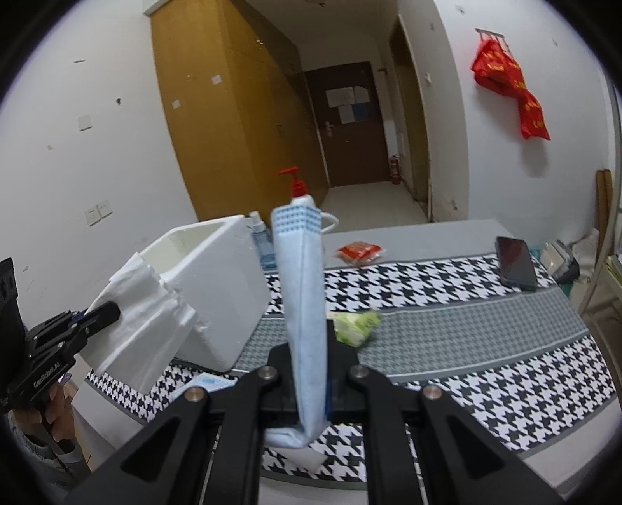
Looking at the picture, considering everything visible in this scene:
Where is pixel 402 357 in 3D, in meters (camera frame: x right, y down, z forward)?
(0.112, 0.114, 0.261)

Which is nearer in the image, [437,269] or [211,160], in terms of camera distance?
[437,269]

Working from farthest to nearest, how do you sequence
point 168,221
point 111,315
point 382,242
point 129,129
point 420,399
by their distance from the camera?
point 168,221 → point 129,129 → point 382,242 → point 111,315 → point 420,399

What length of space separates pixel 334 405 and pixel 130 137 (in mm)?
1654

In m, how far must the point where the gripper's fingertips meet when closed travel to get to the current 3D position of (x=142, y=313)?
0.17

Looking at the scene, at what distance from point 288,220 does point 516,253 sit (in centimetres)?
47.4

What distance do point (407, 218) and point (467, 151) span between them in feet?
4.39

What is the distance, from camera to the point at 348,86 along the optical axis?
2883 millimetres

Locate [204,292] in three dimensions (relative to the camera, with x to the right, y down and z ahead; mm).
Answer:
(-127, 34, 262)

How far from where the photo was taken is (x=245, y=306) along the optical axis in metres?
0.34

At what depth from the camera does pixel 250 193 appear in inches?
58.69

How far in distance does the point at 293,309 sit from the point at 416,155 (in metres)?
2.89

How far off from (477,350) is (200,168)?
5.718ft

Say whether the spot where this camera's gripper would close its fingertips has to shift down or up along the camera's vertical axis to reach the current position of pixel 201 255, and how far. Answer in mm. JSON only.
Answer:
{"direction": "up", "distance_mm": 47}

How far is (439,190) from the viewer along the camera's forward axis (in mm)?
1660

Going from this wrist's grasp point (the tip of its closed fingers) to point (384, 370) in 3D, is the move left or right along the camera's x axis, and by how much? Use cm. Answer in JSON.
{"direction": "right", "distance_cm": 8.5}

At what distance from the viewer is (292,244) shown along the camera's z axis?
80 mm

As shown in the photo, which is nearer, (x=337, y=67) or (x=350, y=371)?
(x=350, y=371)

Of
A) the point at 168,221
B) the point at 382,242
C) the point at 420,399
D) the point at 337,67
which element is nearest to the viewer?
the point at 420,399

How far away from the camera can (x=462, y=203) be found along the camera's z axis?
1.23 metres

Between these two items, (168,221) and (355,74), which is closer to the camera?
(168,221)

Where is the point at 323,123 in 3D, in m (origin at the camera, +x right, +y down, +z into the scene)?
(0.186, -2.234, 3.310)

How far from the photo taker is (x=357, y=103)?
3025 mm

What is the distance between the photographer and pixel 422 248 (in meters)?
0.45

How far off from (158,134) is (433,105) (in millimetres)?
1953

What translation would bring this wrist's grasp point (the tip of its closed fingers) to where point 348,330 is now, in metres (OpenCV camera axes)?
(0.044, 0.044, 0.153)

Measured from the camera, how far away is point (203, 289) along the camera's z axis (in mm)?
259
